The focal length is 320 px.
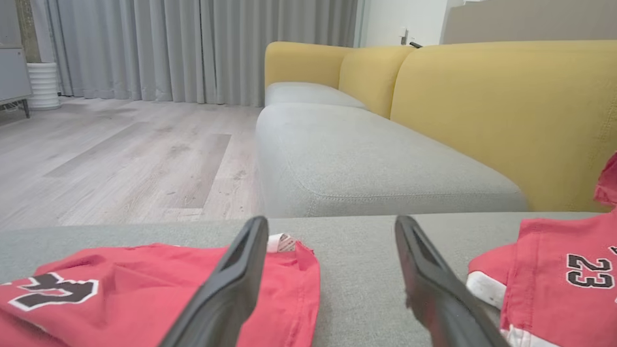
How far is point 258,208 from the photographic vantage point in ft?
4.118

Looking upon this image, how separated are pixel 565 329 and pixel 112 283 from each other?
0.322 metres

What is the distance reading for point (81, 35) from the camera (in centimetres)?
318.3

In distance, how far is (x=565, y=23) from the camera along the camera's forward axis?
1.029 meters

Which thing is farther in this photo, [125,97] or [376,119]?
[125,97]

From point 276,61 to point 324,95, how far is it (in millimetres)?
948

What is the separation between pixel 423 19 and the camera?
77.85 inches

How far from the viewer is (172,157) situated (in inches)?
70.29

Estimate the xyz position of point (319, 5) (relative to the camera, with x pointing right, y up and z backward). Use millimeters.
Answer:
(119, 1709, -3381)

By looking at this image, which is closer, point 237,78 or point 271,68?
point 271,68

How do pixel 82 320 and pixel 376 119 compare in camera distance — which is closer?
pixel 82 320

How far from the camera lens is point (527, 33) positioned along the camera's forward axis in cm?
119.7

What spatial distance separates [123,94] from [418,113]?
3163 mm

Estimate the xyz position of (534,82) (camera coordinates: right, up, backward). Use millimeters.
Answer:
(562, 228, -768)

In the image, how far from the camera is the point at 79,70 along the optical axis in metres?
3.279

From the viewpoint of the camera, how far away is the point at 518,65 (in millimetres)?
839

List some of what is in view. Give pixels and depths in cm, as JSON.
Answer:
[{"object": "pale wood floor", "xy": [75, 160], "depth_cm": 163.6}, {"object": "white ribbed pot", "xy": [43, 84], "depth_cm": 260.2}]

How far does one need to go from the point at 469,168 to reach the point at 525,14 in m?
0.885
